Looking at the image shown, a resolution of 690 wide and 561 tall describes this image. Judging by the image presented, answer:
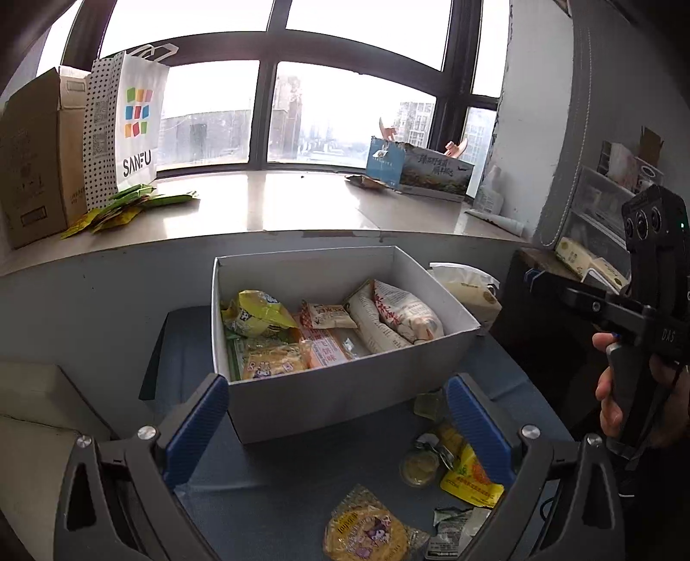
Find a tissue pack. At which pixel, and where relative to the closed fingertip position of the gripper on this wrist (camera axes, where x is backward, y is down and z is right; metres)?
[468, 291], offset (-0.299, -0.048, 0.226)

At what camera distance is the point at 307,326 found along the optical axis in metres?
0.367

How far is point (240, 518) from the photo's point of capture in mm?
182

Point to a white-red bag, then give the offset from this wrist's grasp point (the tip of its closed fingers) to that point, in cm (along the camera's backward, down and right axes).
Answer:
[395,317], offset (-23.1, -0.9, 7.6)

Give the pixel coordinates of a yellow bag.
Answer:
(255,313)

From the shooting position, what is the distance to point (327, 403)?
9.93 inches

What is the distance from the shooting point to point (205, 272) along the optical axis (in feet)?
1.276

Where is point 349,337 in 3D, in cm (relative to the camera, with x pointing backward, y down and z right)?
(-38.4, 5.5, 1.3)

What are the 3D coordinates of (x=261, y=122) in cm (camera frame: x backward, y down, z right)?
(-71.0, -58.5, -26.3)

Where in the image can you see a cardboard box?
[35,164]

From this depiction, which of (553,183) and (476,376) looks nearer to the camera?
(476,376)

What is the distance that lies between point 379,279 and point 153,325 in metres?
0.423

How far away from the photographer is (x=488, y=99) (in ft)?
2.213

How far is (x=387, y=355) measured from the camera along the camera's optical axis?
9.35 inches

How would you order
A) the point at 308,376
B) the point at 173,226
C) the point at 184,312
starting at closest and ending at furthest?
the point at 308,376 < the point at 173,226 < the point at 184,312

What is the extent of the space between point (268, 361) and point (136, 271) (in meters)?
0.272

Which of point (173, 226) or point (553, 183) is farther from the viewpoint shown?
point (553, 183)

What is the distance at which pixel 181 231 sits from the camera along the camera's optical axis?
358 millimetres

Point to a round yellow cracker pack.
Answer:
(367, 533)

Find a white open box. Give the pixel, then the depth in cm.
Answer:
[345,401], 26.4 cm

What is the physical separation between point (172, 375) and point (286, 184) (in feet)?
1.795

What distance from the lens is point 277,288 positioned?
388mm

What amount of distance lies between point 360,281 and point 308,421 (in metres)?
0.249
